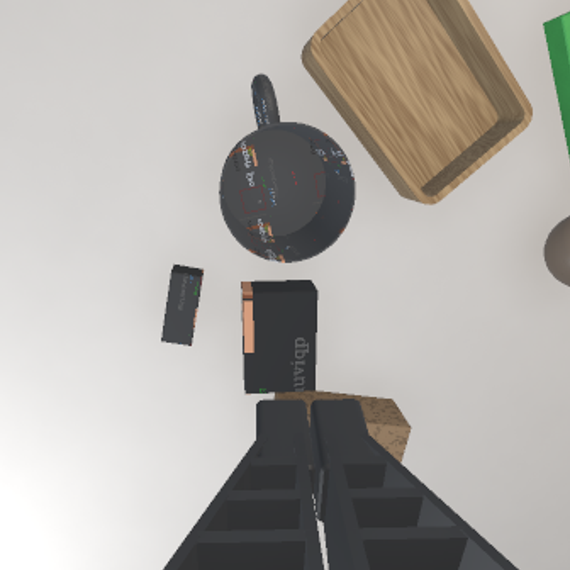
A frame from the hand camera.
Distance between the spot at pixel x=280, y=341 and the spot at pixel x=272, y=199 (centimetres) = 10.1
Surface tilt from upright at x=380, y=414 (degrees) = 0
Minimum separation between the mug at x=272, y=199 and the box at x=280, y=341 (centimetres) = 3.3
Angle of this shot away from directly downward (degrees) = 17
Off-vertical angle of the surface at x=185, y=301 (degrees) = 90
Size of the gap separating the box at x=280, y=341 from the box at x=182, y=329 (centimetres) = 2.8
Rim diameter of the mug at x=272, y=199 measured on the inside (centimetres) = 7.3
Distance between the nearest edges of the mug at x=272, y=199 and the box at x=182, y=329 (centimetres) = 4.2
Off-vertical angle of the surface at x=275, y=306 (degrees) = 90
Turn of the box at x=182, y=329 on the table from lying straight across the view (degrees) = 78
